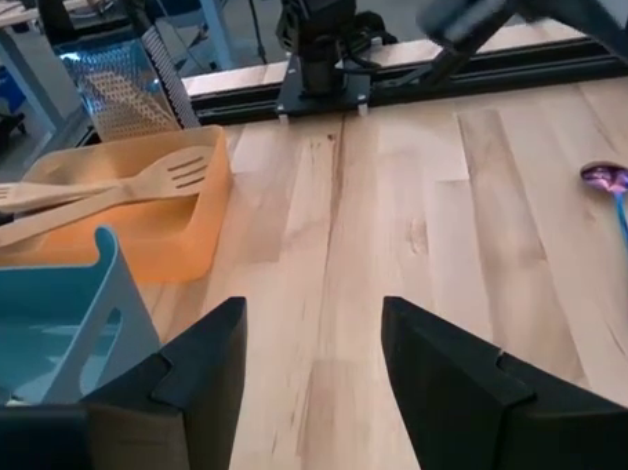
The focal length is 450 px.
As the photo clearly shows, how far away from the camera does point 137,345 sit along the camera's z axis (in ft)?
1.088

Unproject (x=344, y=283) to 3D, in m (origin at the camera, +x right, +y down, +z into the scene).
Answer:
(0.026, 0.043, 0.403)

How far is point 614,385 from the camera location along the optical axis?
30.5 centimetres

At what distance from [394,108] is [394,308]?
1.749ft

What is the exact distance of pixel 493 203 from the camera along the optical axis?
1.449ft

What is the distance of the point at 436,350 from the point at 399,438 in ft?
0.835

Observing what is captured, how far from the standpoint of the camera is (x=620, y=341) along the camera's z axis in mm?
325

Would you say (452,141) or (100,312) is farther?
(452,141)

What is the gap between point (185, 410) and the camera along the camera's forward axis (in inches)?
2.31

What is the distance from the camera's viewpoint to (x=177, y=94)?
0.534 m

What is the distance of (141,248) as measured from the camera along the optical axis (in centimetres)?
40.0

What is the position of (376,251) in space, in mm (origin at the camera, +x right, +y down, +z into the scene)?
(57, 16, 424)

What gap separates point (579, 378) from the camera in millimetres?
312

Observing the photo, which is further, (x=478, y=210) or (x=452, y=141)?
(x=452, y=141)

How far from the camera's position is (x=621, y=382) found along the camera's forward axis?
305mm

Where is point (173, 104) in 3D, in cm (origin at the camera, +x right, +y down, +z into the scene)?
(-17.0, -15.8, 52.8)

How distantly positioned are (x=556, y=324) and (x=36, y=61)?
3454mm

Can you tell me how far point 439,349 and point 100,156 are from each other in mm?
547

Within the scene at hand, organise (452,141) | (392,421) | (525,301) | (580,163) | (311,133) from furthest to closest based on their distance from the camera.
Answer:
(311,133)
(452,141)
(580,163)
(525,301)
(392,421)

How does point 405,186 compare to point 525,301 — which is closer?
point 525,301

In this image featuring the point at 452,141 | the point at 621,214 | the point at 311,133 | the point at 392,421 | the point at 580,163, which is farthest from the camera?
the point at 311,133

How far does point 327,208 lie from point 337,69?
229 millimetres

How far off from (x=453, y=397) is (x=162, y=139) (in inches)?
20.05
